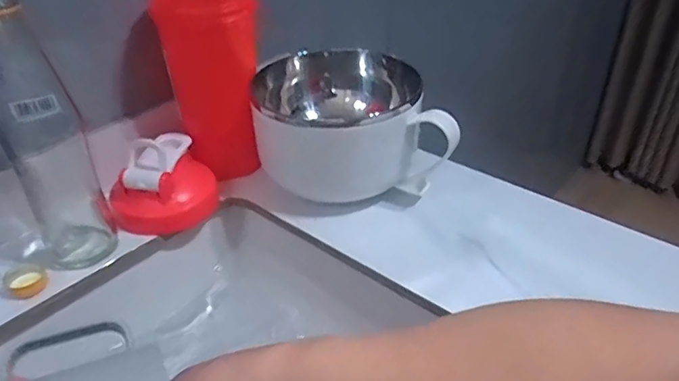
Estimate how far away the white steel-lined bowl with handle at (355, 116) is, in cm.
49.3
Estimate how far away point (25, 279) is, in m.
0.41
